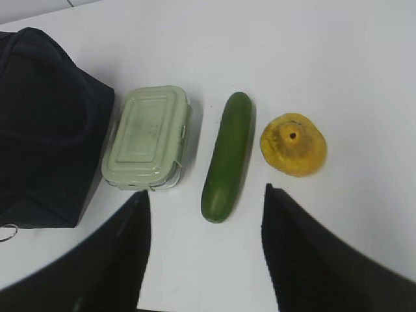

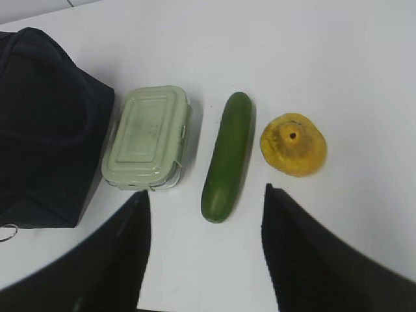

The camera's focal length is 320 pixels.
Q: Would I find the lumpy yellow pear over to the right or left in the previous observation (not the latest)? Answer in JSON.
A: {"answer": "right"}
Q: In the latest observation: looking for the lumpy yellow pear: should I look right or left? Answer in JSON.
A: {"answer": "right"}
